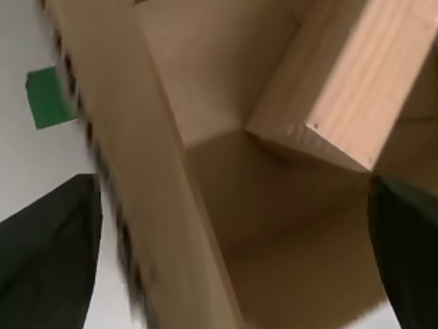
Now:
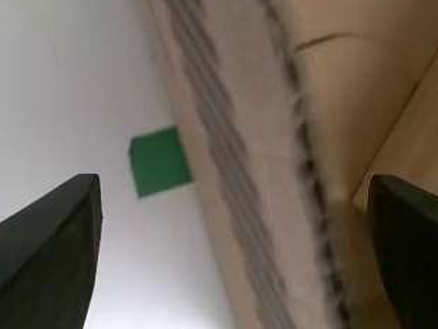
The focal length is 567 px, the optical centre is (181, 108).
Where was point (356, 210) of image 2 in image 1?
[251, 138]
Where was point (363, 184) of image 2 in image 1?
[257, 112]
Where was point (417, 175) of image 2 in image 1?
[292, 88]
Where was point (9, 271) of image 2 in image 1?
on the gripper
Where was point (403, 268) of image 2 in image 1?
on the gripper
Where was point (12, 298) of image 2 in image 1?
on the gripper
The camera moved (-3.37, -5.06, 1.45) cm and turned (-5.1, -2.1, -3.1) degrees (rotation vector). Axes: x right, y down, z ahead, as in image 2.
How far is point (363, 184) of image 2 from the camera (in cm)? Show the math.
In image 1: (257, 112)
Lens distortion: small
With the camera's turn undone = (257, 112) rotated by (5.1, 2.1, 3.1) degrees = (280, 66)
Disparity in y = 66 - 184 = -118 px
Pixels from centre = 66 - 108 = -42 px
Depth = (focal length * move down - pixels from centre * move ahead) / disparity = (567 * (-5.06) - (-42) * 1.45) / (-118) = (-2869.02 - (-60.9)) / (-118) = -2808.12 / (-118) = 23.8 cm
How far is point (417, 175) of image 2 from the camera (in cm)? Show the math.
In image 1: (292, 88)
Lens distortion: small
With the camera's turn undone = (292, 88) rotated by (5.1, 2.1, 3.1) degrees = (317, 44)
Disparity in y = 44 - 175 = -131 px
Pixels from centre = 44 - 108 = -64 px
Depth = (focal length * move down - pixels from centre * move ahead) / disparity = (567 * (-5.06) - (-64) * 1.45) / (-131) = (-2869.02 - (-92.8)) / (-131) = -2776.22 / (-131) = 21.2 cm
